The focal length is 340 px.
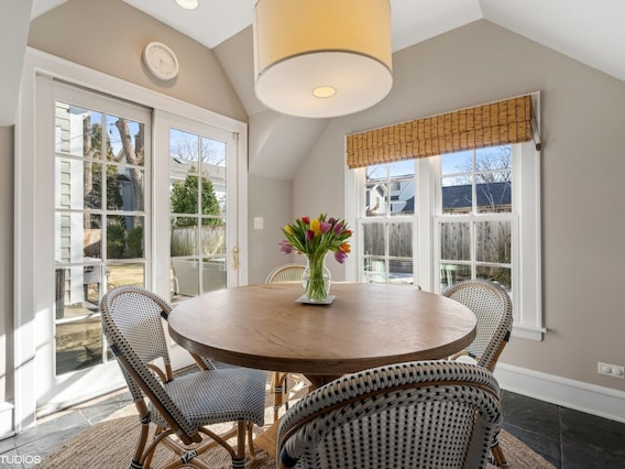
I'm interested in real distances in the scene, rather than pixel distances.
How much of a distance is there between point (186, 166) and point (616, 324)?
3.29 m

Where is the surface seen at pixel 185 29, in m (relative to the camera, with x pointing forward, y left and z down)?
(2.73, 1.05, -1.68)

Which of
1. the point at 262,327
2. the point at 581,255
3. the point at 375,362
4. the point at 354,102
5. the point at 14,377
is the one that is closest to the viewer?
the point at 375,362

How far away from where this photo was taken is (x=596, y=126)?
7.20ft

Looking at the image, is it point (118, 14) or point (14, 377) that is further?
point (118, 14)

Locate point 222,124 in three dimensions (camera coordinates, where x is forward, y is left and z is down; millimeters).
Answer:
(3111, 839, -1019)

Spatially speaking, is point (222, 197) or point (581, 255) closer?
point (581, 255)

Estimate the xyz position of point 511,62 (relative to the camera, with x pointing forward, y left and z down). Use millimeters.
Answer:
(2485, -1435, -1247)

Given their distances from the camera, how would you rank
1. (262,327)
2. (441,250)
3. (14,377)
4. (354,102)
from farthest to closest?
(441,250) > (14,377) > (354,102) > (262,327)

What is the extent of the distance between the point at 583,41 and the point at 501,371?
222cm

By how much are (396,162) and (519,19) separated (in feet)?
4.24

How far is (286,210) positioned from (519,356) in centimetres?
250

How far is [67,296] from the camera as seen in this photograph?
2233mm

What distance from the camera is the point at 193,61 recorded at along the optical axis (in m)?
2.86

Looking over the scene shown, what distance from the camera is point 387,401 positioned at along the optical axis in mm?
563

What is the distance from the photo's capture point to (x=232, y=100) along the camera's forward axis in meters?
3.21

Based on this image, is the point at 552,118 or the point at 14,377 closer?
the point at 14,377

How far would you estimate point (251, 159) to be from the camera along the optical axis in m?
3.35

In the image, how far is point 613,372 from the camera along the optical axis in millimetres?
2160

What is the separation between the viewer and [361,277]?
3356mm

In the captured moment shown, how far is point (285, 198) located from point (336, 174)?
0.66 meters

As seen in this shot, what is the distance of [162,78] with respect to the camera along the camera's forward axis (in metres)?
2.63

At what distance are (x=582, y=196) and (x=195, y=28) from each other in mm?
3113
